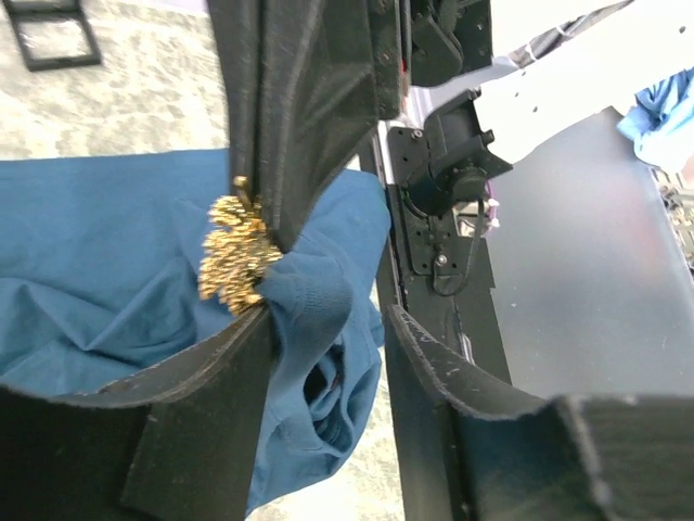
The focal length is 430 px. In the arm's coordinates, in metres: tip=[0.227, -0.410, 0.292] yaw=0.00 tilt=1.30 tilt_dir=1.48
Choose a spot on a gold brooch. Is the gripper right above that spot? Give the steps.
Gold brooch: at (240, 250)
Where the gripper would land: (328, 313)
Error right in the image ≈ -0.033 m
Error up in the image ≈ 0.009 m
Image right, in the arm's axes = (cos(yaw), sin(yaw)) = (cos(0.00), sin(0.00)) = (1.000, 0.000)
Image up, in the arm's axes = (-sin(yaw), cos(yaw)) = (0.000, 1.000)
Move = error right × image right + error up × image up = -0.033 × (1.000, 0.000) + 0.009 × (0.000, 1.000) = (-0.033, 0.009) m
New position = tip + move = (0.227, -0.410) + (-0.033, 0.009) = (0.194, -0.401) m
Length of the move = √((-0.033)² + 0.009²) = 0.034 m
Lined up (within 0.02 m)? 0.034 ≥ 0.02, so no
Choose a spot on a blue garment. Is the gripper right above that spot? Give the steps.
Blue garment: at (102, 233)
Where the gripper would land: (328, 313)
Error right in the image ≈ -0.152 m
Error up in the image ≈ 0.134 m
Image right, in the arm's axes = (cos(yaw), sin(yaw)) = (cos(0.00), sin(0.00)) = (1.000, 0.000)
Image up, in the arm's axes = (-sin(yaw), cos(yaw)) = (0.000, 1.000)
Move = error right × image right + error up × image up = -0.152 × (1.000, 0.000) + 0.134 × (0.000, 1.000) = (-0.152, 0.134) m
New position = tip + move = (0.227, -0.410) + (-0.152, 0.134) = (0.075, -0.276) m
Length of the move = √((-0.152)² + 0.134²) = 0.203 m
Lined up (within 0.02 m)? 0.203 ≥ 0.02, so no
